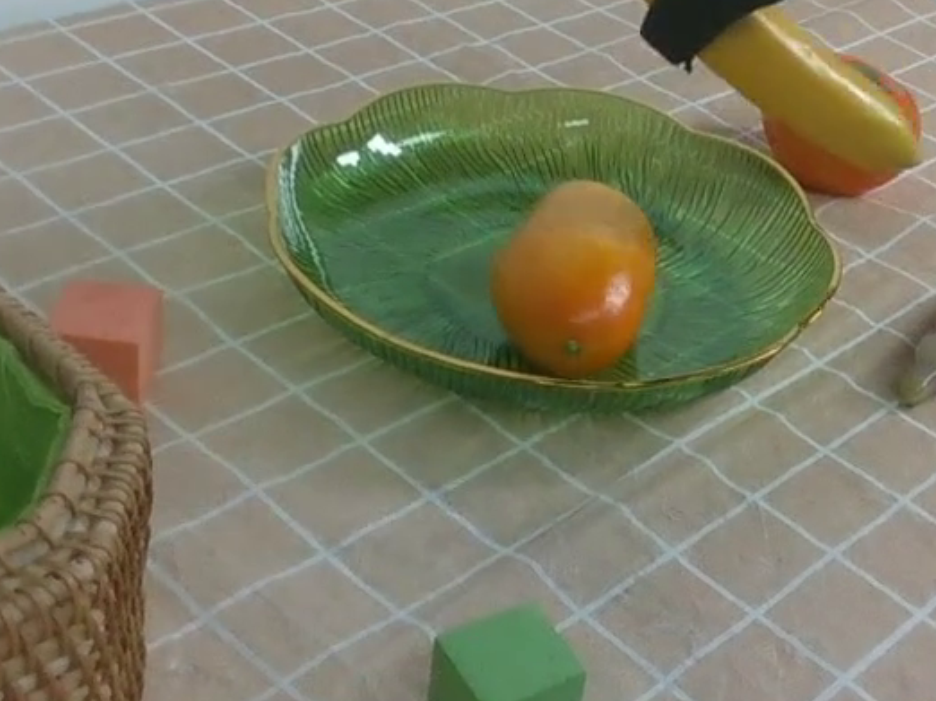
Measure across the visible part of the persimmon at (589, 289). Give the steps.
Real span ≈ 6.5 cm
Opposite edges: (516, 232), (639, 328)
Span in pixels = sqrt((639 - 516)^2 + (328 - 232)^2) = 156 px
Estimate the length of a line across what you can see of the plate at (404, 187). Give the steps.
Real span ≈ 25.1 cm
Opposite edges: (269, 236), (840, 261)
Span in pixels = sqrt((840 - 269)^2 + (261 - 236)^2) = 572 px
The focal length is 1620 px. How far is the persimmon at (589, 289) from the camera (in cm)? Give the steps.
Depth = focal length * real span / span in pixels = 1620 * 6.5 / 156 = 67.5 cm
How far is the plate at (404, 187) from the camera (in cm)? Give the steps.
Depth = focal length * real span / span in pixels = 1620 * 25.1 / 572 = 71.1 cm
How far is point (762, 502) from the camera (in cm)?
65.6
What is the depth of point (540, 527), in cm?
61.7
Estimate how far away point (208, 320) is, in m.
0.696
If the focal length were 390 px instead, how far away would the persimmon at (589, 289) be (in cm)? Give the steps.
Depth = focal length * real span / span in pixels = 390 * 6.5 / 156 = 16.2 cm
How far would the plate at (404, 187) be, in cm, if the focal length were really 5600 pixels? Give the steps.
Depth = focal length * real span / span in pixels = 5600 * 25.1 / 572 = 245.7 cm
